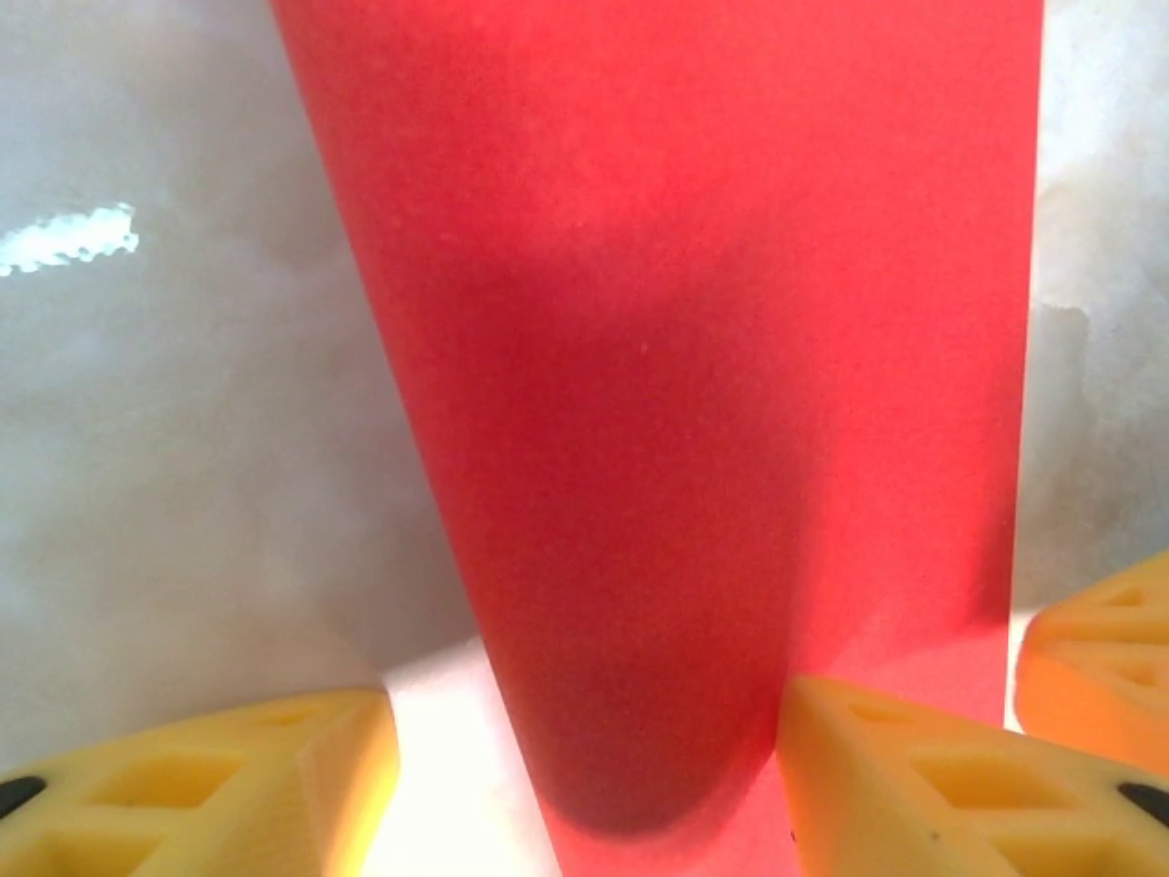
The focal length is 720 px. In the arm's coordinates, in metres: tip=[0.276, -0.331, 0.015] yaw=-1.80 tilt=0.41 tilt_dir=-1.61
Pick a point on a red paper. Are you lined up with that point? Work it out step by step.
Red paper: pixel (691, 251)
Going straight down, the gripper lands at: (578, 705)
Offset right in the picture ≈ 0.012 m
Offset up in the picture ≈ 0.057 m
Picture right, in the arm's axes = (cos(yaw), sin(yaw)) = (cos(-1.80), sin(-1.80)) = (-0.227, -0.974)
Picture up, in the arm's axes = (-sin(yaw), cos(yaw)) = (0.974, -0.227)
Move = offset right · picture right + offset up · picture up = 0.012 · (-0.227, -0.974) + 0.057 · (0.974, -0.227) = (0.053, -0.025) m
Goal = tip + move = (0.276, -0.331) + (0.053, -0.025) = (0.329, -0.356) m
Length of the move = √(0.053² + (-0.025)²) = 0.059 m
Lined up (within 0.02 m)? 0.059 ≥ 0.02, so no
